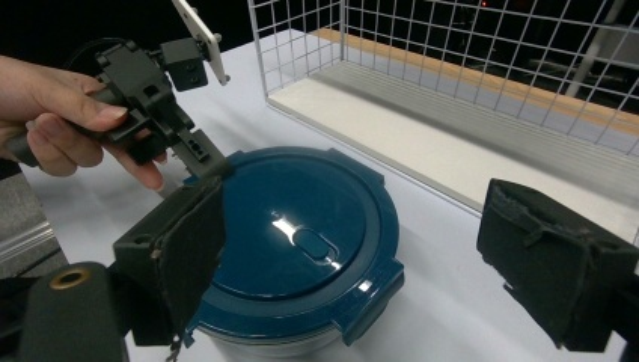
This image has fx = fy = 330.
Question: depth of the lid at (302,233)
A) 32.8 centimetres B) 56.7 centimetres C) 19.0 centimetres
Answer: C

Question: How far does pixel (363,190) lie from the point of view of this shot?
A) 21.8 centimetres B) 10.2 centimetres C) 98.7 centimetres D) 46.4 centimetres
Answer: A

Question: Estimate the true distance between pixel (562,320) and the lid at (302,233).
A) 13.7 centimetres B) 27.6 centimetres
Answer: A

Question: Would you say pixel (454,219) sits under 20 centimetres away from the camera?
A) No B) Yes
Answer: A

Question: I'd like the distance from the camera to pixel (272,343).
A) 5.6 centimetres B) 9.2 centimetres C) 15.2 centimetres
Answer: C

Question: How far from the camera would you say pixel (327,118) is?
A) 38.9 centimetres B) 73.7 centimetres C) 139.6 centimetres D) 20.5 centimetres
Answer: A

